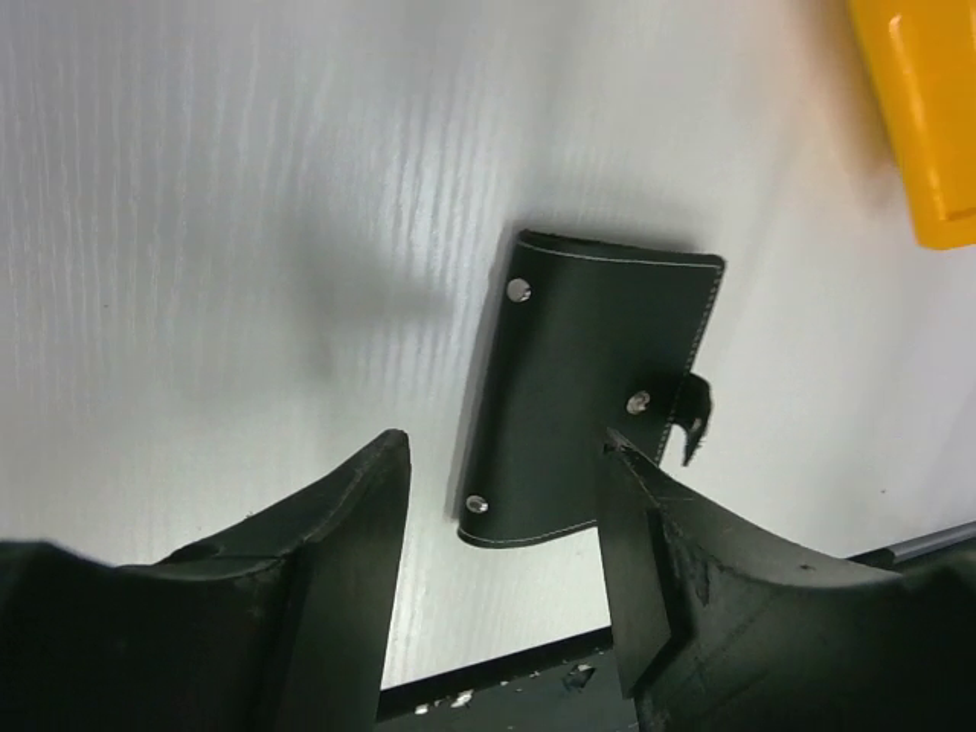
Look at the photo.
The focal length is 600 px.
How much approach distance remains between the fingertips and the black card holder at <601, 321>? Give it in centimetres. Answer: About 4.6cm.
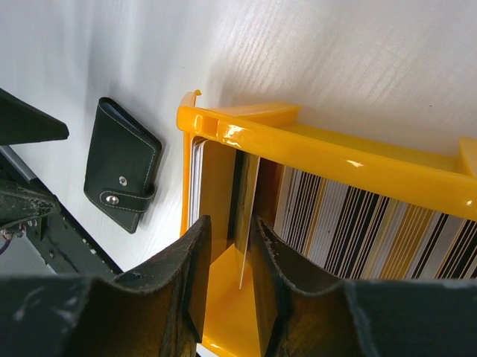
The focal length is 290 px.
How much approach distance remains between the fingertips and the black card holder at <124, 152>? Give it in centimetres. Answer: About 9.6cm.
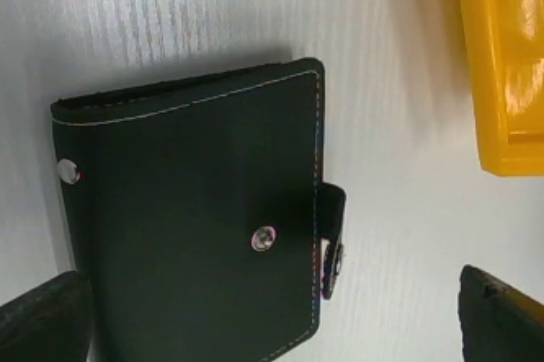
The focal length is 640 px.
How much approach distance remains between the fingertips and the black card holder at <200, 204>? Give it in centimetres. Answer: About 3.3cm.
